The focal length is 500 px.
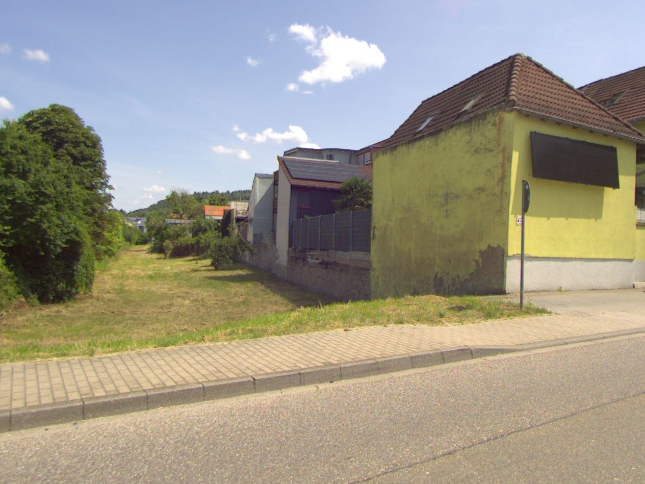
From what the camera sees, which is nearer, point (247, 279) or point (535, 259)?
point (535, 259)

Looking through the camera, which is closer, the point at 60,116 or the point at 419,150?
the point at 419,150

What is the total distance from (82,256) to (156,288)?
21.3 feet

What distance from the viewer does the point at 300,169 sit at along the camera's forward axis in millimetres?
37170

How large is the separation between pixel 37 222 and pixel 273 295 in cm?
1110

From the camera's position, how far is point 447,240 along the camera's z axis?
1497 cm

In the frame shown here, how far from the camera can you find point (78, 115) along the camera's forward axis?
36.9 metres

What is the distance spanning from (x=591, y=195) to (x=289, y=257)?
22.7 m

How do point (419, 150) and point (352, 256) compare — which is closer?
point (419, 150)

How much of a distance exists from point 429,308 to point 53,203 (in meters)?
19.8

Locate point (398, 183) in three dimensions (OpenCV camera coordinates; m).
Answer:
(2.75, -2.02, 18.10)

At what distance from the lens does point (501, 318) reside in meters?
8.54

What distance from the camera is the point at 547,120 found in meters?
13.3

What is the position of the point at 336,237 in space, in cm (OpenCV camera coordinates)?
(71, -23, 2547)

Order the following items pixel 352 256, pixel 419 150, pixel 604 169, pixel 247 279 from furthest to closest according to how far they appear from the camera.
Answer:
pixel 247 279 > pixel 352 256 > pixel 419 150 > pixel 604 169

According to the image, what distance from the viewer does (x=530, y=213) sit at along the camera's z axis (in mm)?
12968

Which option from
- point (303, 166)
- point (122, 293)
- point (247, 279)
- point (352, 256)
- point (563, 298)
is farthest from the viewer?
point (303, 166)

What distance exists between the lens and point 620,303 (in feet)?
35.5

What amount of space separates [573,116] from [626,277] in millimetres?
4920

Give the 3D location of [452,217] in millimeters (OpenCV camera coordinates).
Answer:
(3754, -683, 14706)

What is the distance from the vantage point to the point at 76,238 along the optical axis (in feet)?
76.7

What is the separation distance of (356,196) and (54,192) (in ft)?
61.3

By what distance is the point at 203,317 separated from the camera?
61.1 feet
